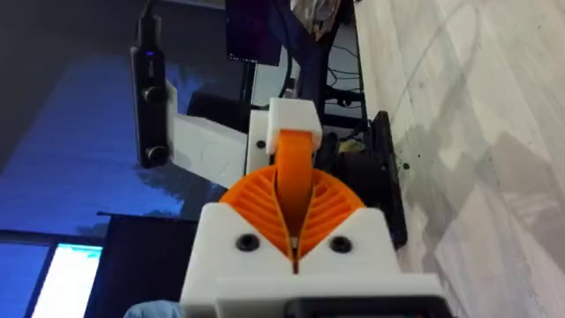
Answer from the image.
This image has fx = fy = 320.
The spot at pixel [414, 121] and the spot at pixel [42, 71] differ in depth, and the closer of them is the spot at pixel [414, 121].
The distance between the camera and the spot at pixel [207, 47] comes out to 2.82 meters.
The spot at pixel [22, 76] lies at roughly 2.46 meters from the camera.
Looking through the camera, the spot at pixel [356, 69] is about 2.31 meters away.
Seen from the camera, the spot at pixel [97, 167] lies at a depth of 2.33 meters.
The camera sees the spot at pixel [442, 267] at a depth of 0.31 meters.
